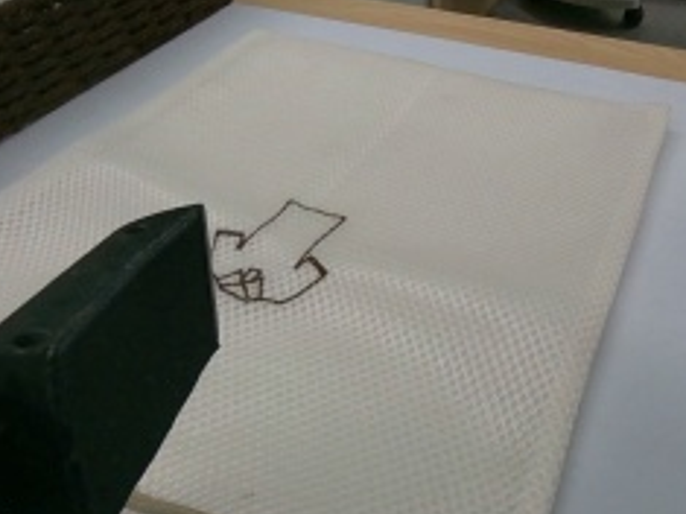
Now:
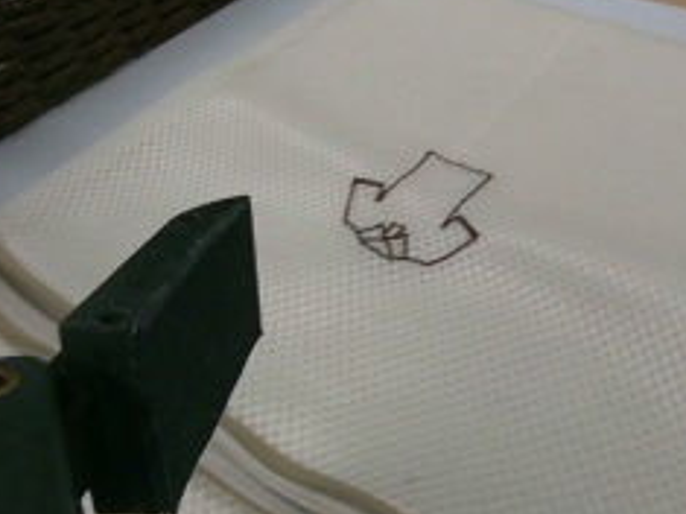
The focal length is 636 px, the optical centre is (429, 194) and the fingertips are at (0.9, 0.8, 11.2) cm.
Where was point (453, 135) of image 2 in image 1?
[313, 184]
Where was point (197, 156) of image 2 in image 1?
[68, 220]
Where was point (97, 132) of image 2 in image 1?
out of view
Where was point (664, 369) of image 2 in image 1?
[484, 379]
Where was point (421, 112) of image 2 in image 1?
[285, 165]
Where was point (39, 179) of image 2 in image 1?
out of view
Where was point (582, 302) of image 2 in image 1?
[416, 324]
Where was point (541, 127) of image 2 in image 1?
[394, 170]
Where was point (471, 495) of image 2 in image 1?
[299, 503]
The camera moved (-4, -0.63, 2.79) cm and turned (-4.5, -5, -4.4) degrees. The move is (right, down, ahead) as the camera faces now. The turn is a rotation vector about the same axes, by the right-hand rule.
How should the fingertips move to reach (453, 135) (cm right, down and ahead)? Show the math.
Match in image 1: (313, 184)
Lens distortion: small
With the camera's turn undone = (313, 184) rotated by (4.5, 5, 4.4) degrees = (372, 128)
Parallax in x = 372 − 453 = -81 px
Pixels from centre = 372 − 429 = -57 px
Depth = (focal length × move right − pixels from centre × move ahead) / parallax = (636 × (-4) − (-57) × 2.79) / (-81) = (-2544 − (-159.03)) / (-81) = -2384.97 / (-81) = 29.4 cm
Right of the camera = (x − centre x) × depth / focal length = (453 − 429) × 29.4 / 636 = 1.1 cm
Down from the camera = (y − centre y) × depth / focal length = (135 − 194) × 29.4 / 636 = -2.7 cm
Offset = (right, down, depth) − fingertips = (1.1, -2.7, 29.4) − (0.9, 0.8, 11.2) = (0.2, -3.5, 18.2) cm
Is that point where the fingertips would close? no
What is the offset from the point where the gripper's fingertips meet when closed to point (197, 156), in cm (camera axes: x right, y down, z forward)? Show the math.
Match in image 1: (68, 220)
Lens distortion: small
With the camera's turn undone = (68, 220) rotated by (4.5, 5, 4.4) degrees = (139, 145)
Parallax in x = 139 − 197 = -58 px
Pixels from centre = 139 − 429 = -290 px
Depth = (focal length × move right − pixels from centre × move ahead) / parallax = (636 × (-4) − (-290) × 2.79) / (-58) = (-2544 − (-809.1)) / (-58) = -1734.9 / (-58) = 29.9 cm
Right of the camera = (x − centre x) × depth / focal length = (197 − 429) × 29.9 / 636 = -10.9 cm
Down from the camera = (y − centre y) × depth / focal length = (156 − 194) × 29.9 / 636 = -1.8 cm
Offset = (right, down, depth) − fingertips = (-10.9, -1.8, 29.9) − (0.9, 0.8, 11.2) = (-11.8, -2.6, 18.7) cm
Is that point where the fingertips would close? no
